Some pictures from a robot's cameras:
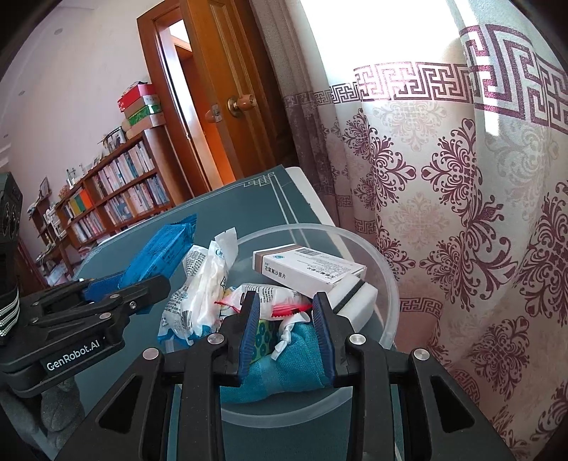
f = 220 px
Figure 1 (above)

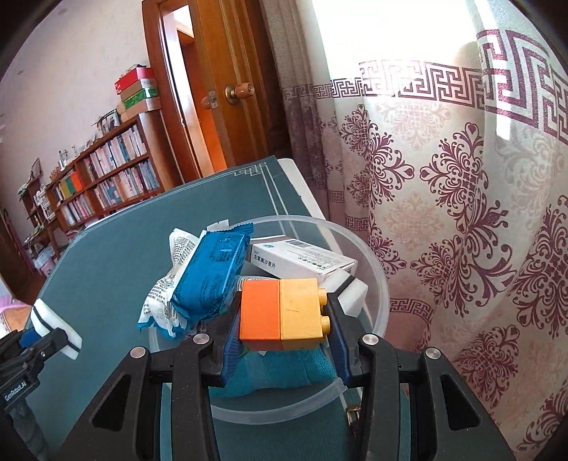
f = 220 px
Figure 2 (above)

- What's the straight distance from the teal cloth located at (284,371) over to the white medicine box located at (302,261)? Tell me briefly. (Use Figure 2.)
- About 84 mm, straight-line.
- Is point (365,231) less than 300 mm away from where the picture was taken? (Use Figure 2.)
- Nope
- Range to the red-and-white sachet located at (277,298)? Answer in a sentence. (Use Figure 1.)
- That's 164 mm.
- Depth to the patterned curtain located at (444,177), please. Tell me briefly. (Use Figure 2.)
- Close to 216 mm.
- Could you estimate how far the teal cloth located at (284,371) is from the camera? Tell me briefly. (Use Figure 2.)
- Maybe 124 mm.
